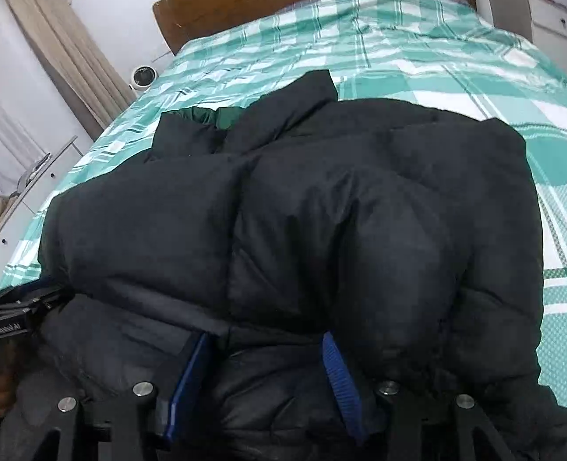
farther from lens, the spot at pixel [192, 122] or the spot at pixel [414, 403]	spot at pixel [192, 122]
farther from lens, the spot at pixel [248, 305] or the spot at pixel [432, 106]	spot at pixel [432, 106]
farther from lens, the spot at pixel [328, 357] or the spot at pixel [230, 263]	spot at pixel [230, 263]
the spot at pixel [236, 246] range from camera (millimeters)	125
